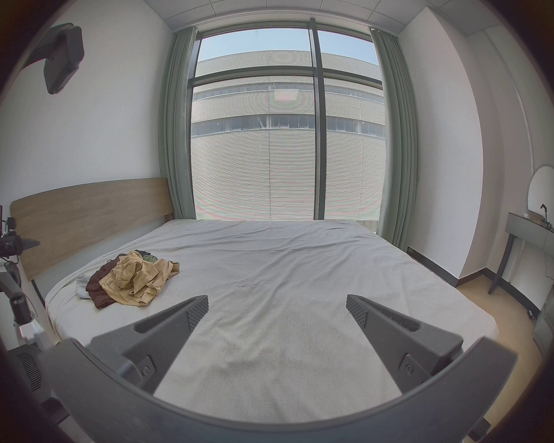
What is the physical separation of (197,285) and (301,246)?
1.935ft

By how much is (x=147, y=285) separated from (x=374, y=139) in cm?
210.8

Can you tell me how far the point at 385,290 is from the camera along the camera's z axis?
45.0cm

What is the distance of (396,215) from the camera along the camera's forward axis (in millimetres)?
1330

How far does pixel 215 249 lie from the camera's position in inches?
33.19

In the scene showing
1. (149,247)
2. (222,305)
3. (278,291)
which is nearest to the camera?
(222,305)

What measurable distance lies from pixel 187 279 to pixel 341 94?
2.048 metres

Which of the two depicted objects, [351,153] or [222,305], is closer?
[222,305]

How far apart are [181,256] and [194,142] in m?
1.348

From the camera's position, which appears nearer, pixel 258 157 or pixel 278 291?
pixel 278 291

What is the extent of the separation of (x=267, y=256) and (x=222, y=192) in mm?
1087

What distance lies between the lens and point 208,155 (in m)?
1.469

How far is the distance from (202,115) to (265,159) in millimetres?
915

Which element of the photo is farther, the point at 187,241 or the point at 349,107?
the point at 349,107

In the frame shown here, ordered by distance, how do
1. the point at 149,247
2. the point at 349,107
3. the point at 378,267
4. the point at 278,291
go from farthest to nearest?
the point at 349,107 > the point at 149,247 > the point at 378,267 > the point at 278,291

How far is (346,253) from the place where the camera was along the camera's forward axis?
0.778 meters

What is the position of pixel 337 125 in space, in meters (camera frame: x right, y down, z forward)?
(0.624, -0.986, 1.295)

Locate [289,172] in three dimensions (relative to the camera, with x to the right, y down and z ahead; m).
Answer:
(0.138, -0.521, 1.526)

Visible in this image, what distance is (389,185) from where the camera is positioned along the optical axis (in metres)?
1.286

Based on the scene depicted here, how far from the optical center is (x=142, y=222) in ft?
3.436

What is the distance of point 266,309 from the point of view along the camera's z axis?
1.410ft

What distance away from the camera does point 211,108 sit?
1342 mm

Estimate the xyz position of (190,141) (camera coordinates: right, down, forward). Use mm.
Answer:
(-970, -911, 1428)
